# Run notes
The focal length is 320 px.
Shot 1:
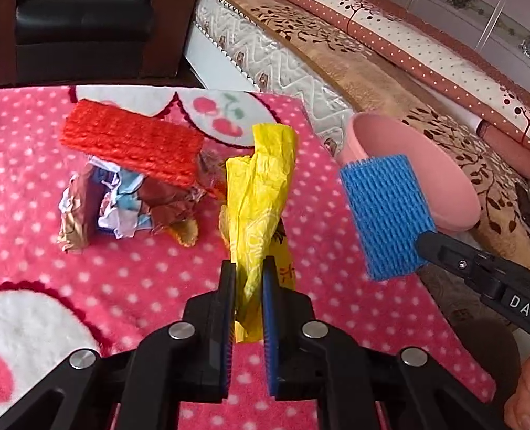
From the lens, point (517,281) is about 12.2cm away.
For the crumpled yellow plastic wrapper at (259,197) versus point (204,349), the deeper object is the crumpled yellow plastic wrapper at (259,197).
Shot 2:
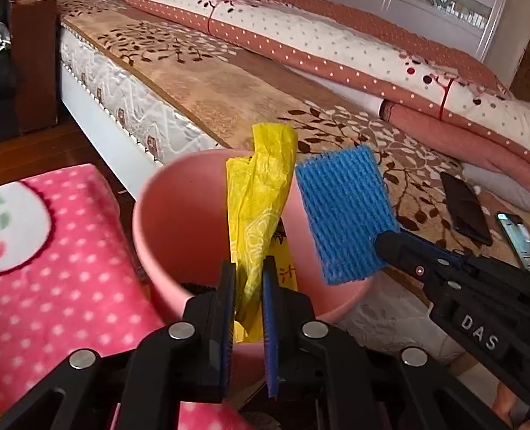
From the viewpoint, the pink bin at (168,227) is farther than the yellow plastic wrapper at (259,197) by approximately 19.0cm.
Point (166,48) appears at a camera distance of 63.9cm.
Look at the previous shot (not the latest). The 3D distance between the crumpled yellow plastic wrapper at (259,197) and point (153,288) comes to 12.1cm.
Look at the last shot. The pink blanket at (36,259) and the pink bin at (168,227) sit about 13.6cm from each other.
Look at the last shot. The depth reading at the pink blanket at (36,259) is 21.9cm.
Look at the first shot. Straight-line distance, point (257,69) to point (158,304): 82.9cm.
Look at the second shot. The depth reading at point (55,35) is 84.6cm.
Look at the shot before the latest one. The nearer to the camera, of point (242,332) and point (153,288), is point (242,332).
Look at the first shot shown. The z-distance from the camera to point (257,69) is 87.1cm.
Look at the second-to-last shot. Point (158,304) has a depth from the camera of 19.7cm.
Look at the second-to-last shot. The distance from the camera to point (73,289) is 17.8cm.
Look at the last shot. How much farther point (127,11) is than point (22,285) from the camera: 67.1cm.
